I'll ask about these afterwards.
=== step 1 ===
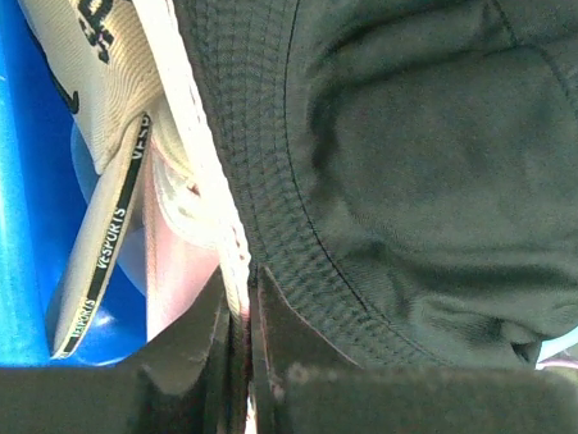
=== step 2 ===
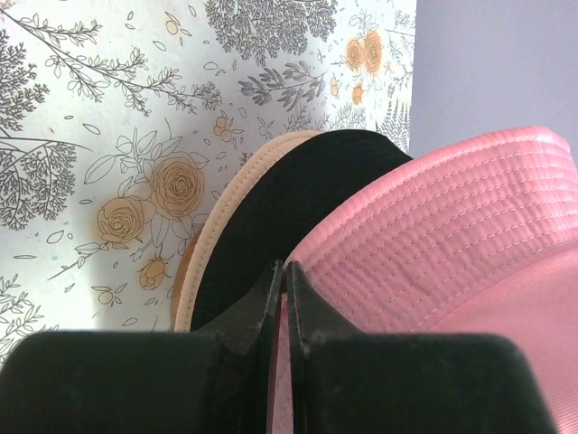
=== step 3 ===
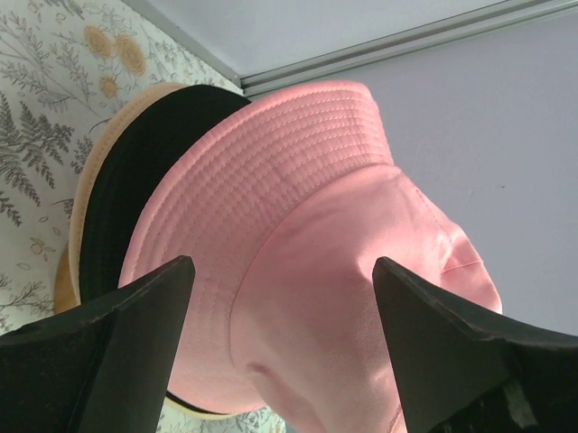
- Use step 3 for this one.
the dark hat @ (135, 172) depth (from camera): 18.9 cm.
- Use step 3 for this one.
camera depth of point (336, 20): 49.7 cm.
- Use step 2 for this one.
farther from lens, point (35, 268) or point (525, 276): Point (35, 268).
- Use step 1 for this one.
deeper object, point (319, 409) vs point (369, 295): Point (369, 295).
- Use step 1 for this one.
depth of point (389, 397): 3.4 cm.
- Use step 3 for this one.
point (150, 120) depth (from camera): 19.5 cm.
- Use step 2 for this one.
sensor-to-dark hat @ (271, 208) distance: 16.1 cm.
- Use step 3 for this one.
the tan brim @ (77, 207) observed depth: 18.3 cm.
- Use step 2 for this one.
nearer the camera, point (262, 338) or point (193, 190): Point (262, 338).
